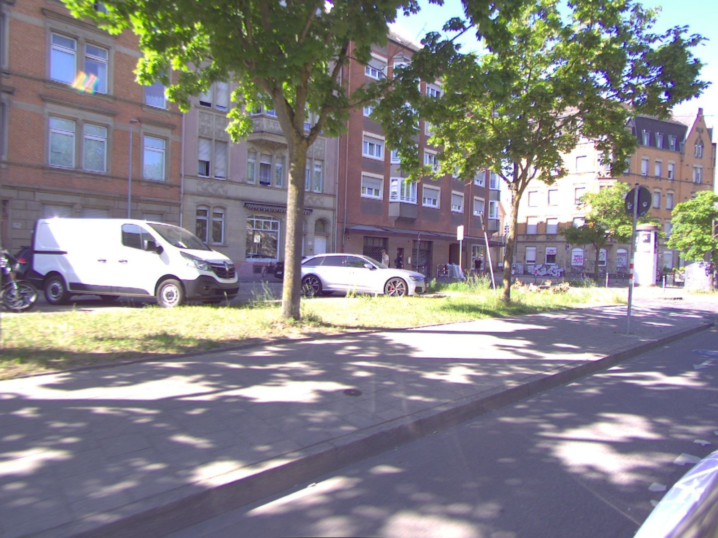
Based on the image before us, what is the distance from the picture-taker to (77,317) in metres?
7.17

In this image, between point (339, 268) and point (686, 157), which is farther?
point (686, 157)

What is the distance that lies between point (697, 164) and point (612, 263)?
58.3 ft

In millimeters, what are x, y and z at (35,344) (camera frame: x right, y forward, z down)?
(-3955, 5225, 888)

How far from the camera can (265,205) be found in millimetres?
25505

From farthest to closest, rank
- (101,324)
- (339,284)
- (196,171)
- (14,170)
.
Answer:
(196,171) → (14,170) → (339,284) → (101,324)

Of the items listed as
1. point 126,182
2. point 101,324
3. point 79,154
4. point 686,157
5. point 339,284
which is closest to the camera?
point 101,324

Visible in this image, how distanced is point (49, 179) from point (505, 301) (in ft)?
62.3

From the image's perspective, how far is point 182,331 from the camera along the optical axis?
6.61m

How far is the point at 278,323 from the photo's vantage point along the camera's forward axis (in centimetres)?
726

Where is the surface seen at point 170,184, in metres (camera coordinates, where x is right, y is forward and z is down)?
(-9.64, 22.14, -4.16)

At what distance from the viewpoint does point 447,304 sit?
39.5 feet

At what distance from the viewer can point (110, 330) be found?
6449 mm

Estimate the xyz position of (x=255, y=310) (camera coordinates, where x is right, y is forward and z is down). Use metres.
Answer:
(-1.90, 8.05, 0.72)

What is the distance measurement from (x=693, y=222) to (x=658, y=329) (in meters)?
22.1

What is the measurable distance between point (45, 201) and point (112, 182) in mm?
2890

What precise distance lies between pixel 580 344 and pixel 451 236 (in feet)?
90.0

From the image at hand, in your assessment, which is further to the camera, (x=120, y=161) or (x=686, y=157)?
(x=686, y=157)

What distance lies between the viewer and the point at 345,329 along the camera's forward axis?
7.49m

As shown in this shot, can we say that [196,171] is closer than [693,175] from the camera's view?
Yes

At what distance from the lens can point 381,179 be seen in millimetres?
31761

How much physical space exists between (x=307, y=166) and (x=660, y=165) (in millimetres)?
60290

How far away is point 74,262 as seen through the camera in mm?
9815
